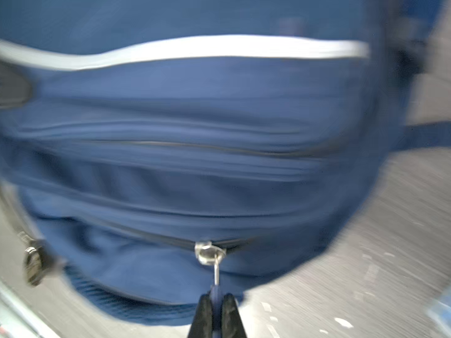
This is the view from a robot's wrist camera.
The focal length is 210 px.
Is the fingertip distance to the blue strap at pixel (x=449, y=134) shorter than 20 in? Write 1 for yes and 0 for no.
1

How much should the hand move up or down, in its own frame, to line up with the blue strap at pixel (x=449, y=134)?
1.4 in up

